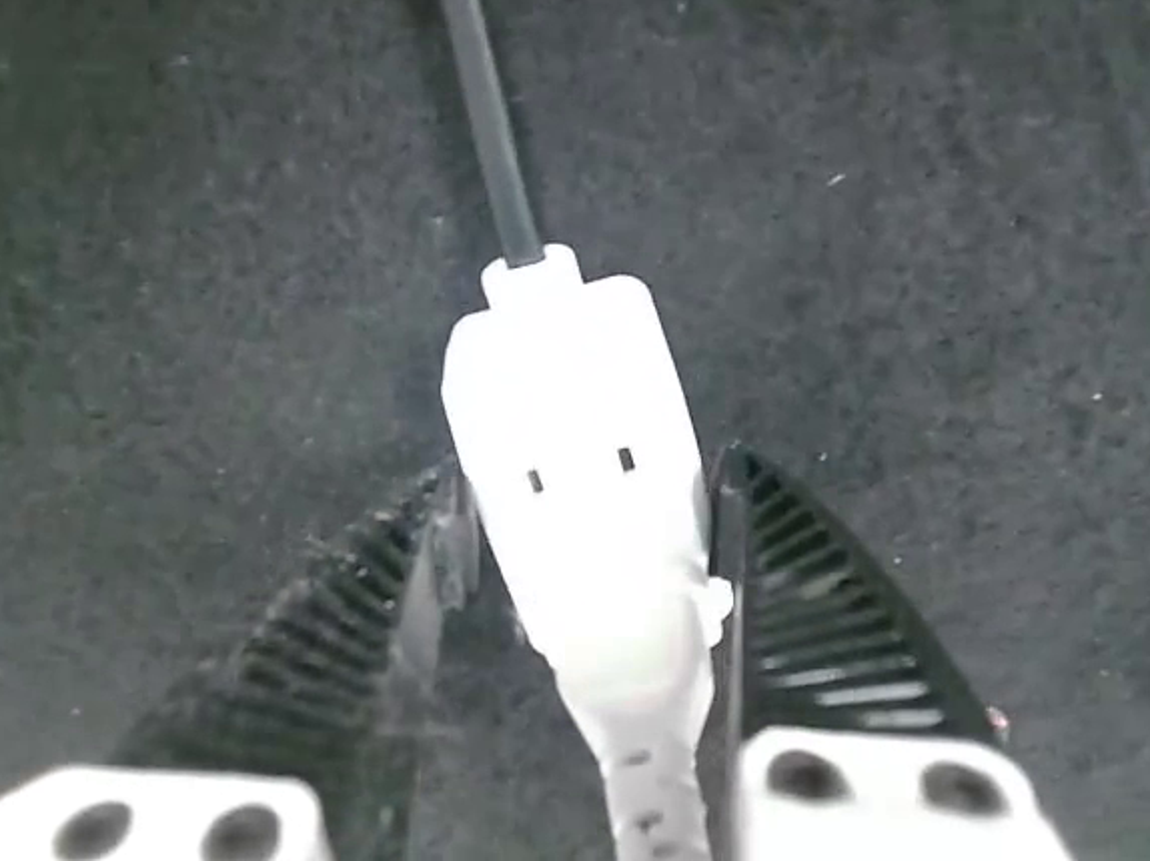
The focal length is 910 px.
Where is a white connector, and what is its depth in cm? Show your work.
Location: (576, 441)
Edge pixels: (508, 585), (706, 528)
Size in the image = √((706 − 508)² + (585 − 528)²) = 206 px
True size ≈ 2.7 cm
Depth = focal length × true size ÷ size in the image = 910 × 2.7 ÷ 206 = 11.9 cm
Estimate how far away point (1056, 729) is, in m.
0.165
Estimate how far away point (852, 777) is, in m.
0.076
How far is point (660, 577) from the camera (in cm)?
11.7
